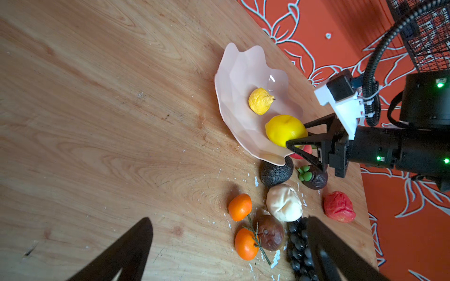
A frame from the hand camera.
[request] Tell me whether the pale pink fruit bowl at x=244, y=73 is above or below the gripper axis in the wrist view, and how far.
A. up: 4.4 cm B. down: 4.4 cm
[reply] A. up: 4.4 cm
[request] Does the pale pink fruit bowl lie on the left-hand or right-hand side of the gripper?
A. left B. right
[reply] B. right
[request] Tell me how much farther the gripper must advance to line up with the avocado at x=275, y=175.
A. 18.7 cm B. 39.4 cm C. 82.8 cm
[reply] A. 18.7 cm
[request] How far to the left or right of where the gripper is pointing is the avocado at x=275, y=175?
A. left: 9.7 cm B. right: 9.7 cm
[reply] B. right: 9.7 cm
[request] Forward distance along the gripper's axis, fingertips to the pale pink fruit bowl?
A. 32.7 cm B. 16.6 cm C. 64.2 cm
[reply] A. 32.7 cm
